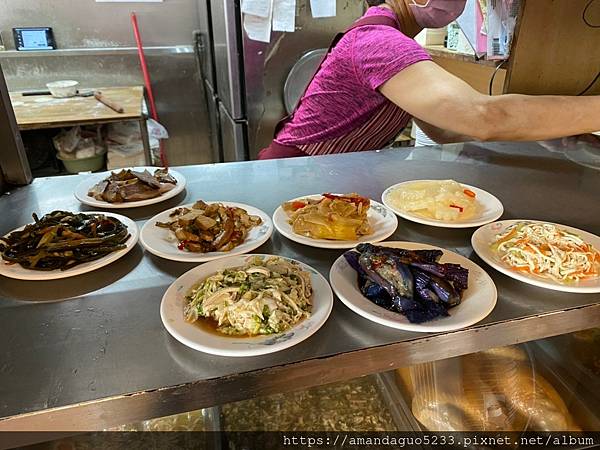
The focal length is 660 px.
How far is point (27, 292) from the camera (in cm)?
71.3
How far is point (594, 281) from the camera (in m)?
0.739
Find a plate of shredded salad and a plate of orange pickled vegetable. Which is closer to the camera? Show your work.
Plate of shredded salad: at (246, 305), depth ≈ 66.9 cm
Plate of orange pickled vegetable: at (334, 220), depth ≈ 81.3 cm
Depths: 66.9 < 81.3
Closer: plate of shredded salad
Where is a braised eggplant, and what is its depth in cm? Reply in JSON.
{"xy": [408, 280], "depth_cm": 69.3}
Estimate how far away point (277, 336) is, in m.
0.646
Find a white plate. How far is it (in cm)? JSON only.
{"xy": [238, 343], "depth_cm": 63.8}
